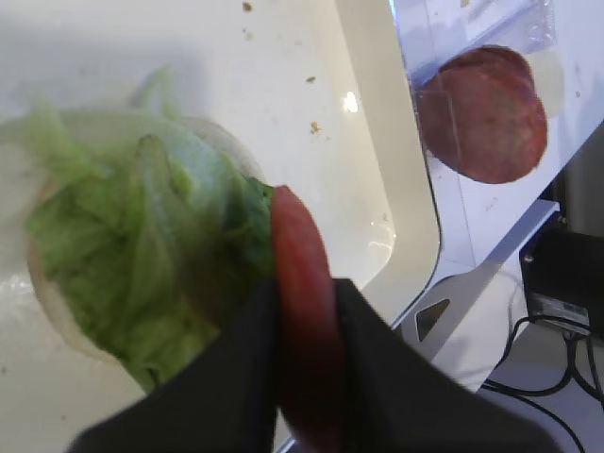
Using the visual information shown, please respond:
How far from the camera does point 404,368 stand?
0.246ft

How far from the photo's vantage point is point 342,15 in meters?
0.21

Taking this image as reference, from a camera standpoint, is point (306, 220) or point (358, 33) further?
point (358, 33)

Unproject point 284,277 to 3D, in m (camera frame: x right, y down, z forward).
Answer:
(-0.004, 0.017, 0.107)

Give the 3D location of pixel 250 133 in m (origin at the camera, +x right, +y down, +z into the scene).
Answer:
(-0.022, -0.030, 0.191)

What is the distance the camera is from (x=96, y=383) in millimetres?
166

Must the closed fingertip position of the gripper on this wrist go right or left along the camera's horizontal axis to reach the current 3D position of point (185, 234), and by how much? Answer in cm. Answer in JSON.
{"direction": "left", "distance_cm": 3.6}

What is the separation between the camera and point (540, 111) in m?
0.21

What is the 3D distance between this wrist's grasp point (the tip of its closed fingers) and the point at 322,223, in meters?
0.11

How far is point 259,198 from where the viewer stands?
0.552 feet

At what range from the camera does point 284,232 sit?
0.375 feet

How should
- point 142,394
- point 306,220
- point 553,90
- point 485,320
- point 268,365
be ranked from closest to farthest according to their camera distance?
point 268,365, point 306,220, point 142,394, point 553,90, point 485,320

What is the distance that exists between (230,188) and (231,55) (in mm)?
59

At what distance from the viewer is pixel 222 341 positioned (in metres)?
0.09

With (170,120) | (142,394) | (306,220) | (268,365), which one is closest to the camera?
(268,365)

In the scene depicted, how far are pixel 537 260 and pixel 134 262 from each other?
0.42 metres

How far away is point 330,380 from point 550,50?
355mm

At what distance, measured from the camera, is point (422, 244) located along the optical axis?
0.847 ft

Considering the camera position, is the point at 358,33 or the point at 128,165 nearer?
the point at 128,165

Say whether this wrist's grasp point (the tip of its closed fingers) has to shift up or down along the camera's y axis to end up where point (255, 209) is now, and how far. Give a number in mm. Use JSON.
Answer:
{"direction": "up", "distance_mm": 26}

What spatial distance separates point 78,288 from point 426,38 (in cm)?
21.8

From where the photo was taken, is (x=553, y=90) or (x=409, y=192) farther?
(x=553, y=90)

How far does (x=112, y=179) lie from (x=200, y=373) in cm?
8.0

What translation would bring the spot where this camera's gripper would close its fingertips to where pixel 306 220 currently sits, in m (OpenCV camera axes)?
(0.000, -0.024, -0.002)

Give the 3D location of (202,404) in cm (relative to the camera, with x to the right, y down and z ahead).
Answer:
(-1.4, 2.7, 6.4)

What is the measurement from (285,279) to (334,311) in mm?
15

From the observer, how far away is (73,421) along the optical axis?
16.3cm
